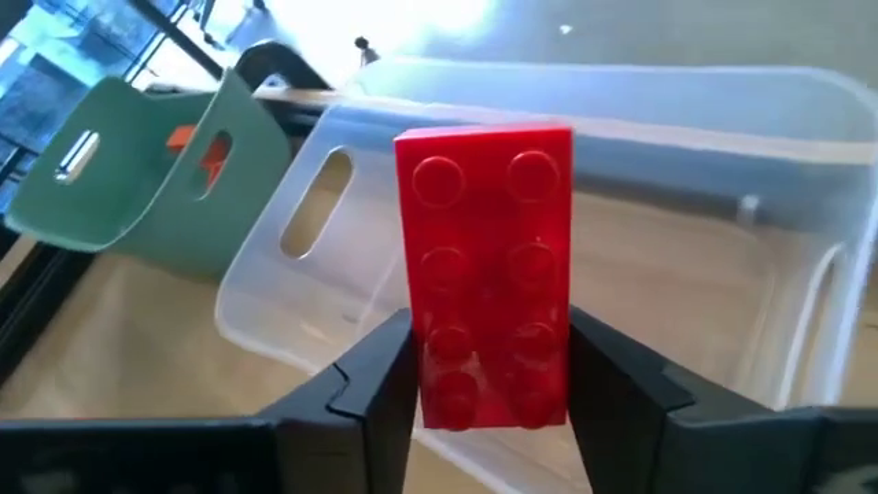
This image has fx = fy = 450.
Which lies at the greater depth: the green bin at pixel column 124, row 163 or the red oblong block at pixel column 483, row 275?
Of the green bin at pixel column 124, row 163 and the red oblong block at pixel column 483, row 275, the one sitting further away is the green bin.
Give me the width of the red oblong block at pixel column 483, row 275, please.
The red oblong block at pixel column 483, row 275 is roughly 0.031 m across.
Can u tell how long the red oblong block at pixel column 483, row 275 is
The object referred to as the red oblong block at pixel column 483, row 275 is roughly 0.061 m long.
